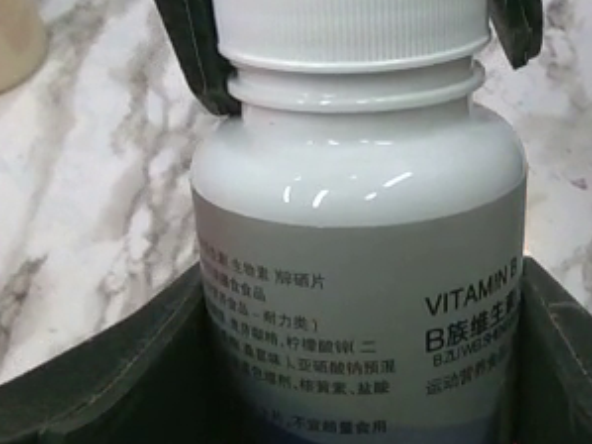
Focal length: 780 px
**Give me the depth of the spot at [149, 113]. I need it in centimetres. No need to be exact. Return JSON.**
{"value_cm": 50}

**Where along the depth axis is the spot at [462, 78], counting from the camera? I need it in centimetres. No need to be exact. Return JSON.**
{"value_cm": 10}

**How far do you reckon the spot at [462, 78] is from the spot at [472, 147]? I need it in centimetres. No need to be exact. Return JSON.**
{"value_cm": 1}

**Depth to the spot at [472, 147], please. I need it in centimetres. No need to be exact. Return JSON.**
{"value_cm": 10}

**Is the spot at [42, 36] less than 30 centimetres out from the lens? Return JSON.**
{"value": false}

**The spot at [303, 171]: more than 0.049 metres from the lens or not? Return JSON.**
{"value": true}

